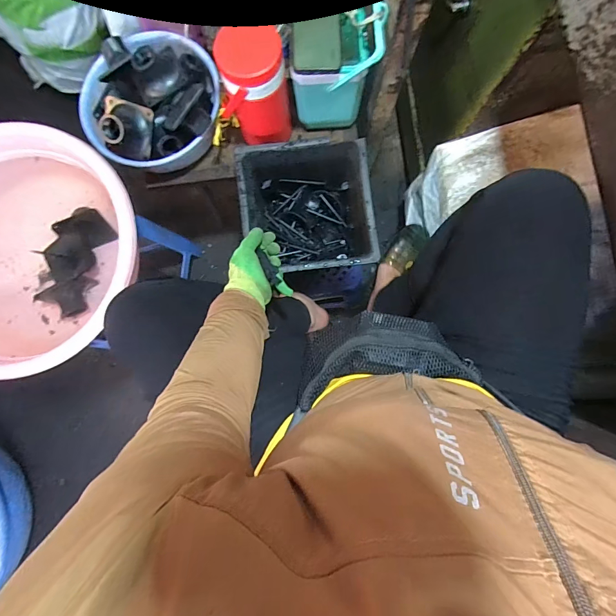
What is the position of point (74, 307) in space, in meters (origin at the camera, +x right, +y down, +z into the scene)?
(-0.443, -0.002, 0.680)

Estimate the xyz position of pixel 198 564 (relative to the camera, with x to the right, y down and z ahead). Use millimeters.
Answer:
(-36, 84, 118)

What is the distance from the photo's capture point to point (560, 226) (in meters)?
0.422

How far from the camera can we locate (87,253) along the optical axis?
2.216 feet

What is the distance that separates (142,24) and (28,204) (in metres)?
0.424

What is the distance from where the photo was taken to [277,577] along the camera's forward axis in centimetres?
12.9

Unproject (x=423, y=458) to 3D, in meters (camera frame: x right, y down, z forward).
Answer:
(0.059, 0.077, 0.182)

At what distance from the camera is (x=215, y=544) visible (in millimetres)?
125

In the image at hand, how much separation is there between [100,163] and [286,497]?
0.656 meters

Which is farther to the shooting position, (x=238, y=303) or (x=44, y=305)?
(x=44, y=305)

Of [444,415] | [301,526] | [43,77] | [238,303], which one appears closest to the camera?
[301,526]

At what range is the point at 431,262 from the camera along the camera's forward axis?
21.42 inches

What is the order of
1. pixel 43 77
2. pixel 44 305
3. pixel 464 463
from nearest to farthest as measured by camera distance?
pixel 464 463 → pixel 44 305 → pixel 43 77

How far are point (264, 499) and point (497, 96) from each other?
822 mm

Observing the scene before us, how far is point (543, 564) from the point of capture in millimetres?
139

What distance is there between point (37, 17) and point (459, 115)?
104.9cm

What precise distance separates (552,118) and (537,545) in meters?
0.865

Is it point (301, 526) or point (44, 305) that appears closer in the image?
point (301, 526)

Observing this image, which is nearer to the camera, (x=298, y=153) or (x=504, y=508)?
(x=504, y=508)

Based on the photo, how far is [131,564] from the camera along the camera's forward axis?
119 millimetres

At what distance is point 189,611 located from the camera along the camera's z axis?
10.8 centimetres

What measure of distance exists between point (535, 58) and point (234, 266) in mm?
609

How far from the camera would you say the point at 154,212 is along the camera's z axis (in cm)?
120.1
